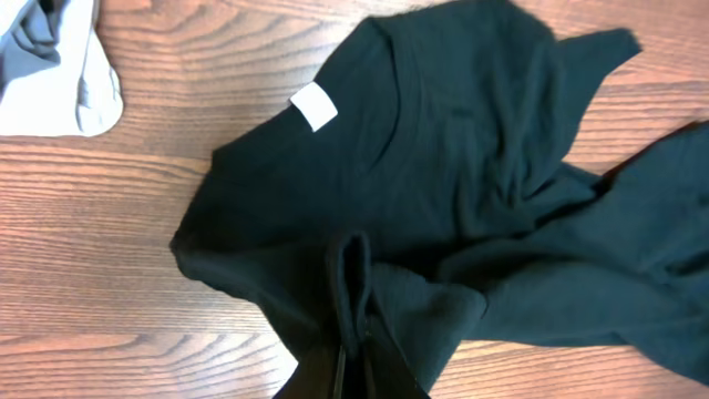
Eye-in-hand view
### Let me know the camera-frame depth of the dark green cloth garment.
About 34.0 cm.

